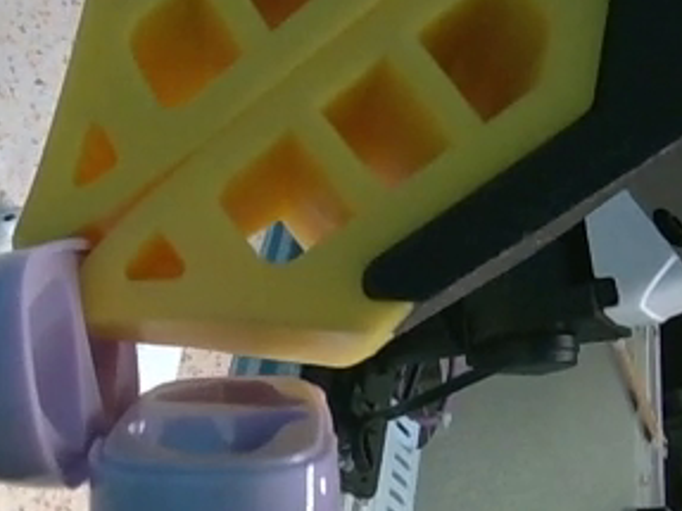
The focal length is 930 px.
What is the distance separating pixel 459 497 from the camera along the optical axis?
60.6cm

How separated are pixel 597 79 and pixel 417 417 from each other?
0.500 meters

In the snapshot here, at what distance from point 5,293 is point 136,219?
21mm

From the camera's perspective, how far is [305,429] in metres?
0.080

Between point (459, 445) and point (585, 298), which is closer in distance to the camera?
point (585, 298)

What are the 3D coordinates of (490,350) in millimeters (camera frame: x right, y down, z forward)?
(71, 46, 462)

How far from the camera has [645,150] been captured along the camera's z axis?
0.081m

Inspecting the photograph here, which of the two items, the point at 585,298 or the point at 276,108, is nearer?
the point at 276,108

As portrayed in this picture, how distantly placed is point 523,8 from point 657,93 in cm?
1.4

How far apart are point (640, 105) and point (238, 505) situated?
0.153ft

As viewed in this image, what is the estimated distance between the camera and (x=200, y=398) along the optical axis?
9.1 centimetres

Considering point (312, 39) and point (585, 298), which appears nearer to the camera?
point (312, 39)

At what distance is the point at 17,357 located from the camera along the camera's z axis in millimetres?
70

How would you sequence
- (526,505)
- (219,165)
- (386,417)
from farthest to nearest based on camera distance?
(526,505)
(386,417)
(219,165)

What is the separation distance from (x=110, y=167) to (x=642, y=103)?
0.051 m

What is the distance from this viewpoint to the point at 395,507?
0.531 meters

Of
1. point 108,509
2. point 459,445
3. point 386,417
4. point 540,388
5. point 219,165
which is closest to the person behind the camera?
point 108,509

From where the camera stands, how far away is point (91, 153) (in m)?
0.093

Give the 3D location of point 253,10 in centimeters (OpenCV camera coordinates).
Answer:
(-0.9, -2.4, 8.9)

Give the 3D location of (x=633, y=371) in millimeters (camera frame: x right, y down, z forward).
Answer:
(281, 113, 950)

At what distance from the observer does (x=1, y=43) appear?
1.163 ft

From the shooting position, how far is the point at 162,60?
9.6 centimetres
